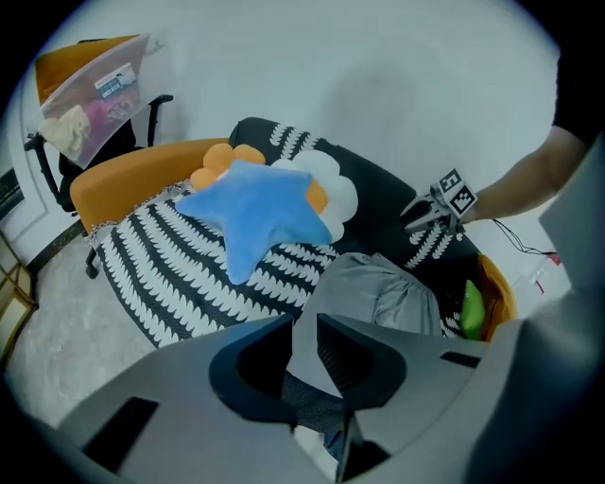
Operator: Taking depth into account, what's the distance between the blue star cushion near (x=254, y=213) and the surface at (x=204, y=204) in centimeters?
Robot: 12.5 cm
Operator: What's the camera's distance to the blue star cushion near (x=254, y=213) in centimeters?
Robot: 26.8 cm
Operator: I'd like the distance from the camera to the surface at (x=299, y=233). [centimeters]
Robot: 31.6 cm
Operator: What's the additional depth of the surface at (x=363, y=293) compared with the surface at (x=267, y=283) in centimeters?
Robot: 6.7 cm
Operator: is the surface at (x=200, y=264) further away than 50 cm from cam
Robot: No
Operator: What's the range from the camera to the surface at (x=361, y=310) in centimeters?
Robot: 30.7 cm
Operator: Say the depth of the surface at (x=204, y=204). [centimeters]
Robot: 27.4 cm
